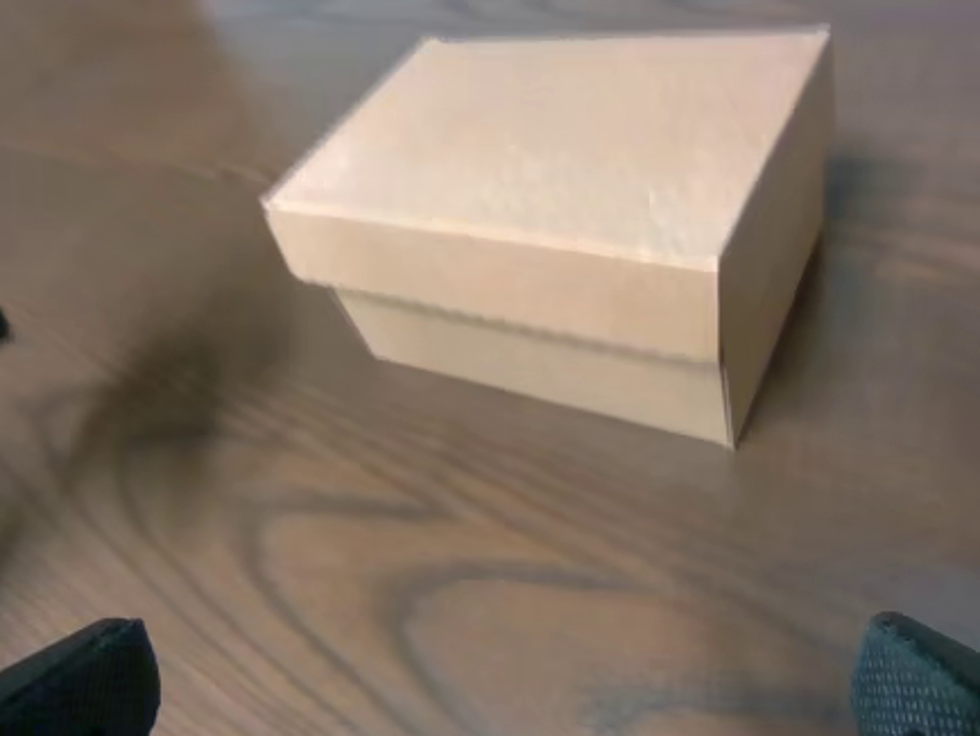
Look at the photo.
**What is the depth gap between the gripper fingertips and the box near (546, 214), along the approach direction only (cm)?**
18.3

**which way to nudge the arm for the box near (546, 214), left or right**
right

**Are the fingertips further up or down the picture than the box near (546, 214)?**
down

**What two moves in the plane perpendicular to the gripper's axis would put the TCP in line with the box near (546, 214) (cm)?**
right: 1.5; up: 2.6

